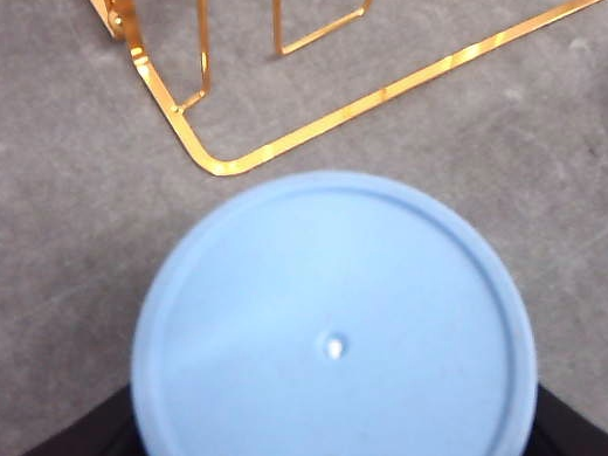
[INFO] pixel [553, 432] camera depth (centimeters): 8
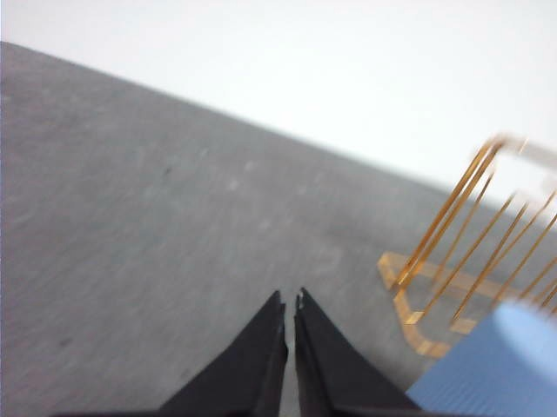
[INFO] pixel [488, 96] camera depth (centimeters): 72
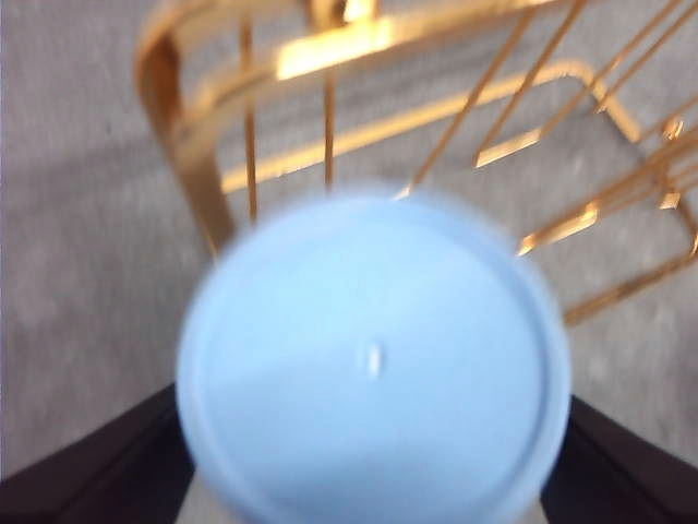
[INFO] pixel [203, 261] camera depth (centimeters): 22
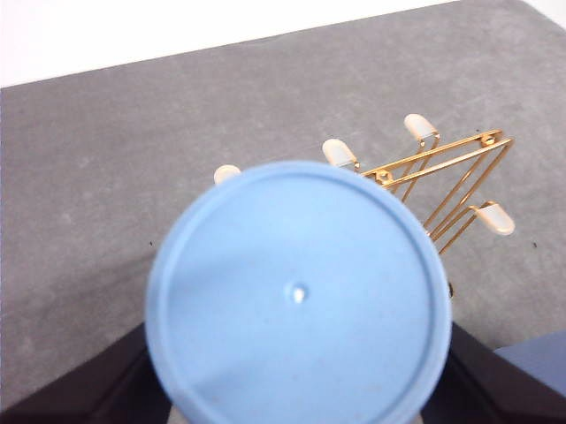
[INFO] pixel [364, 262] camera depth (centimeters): 8
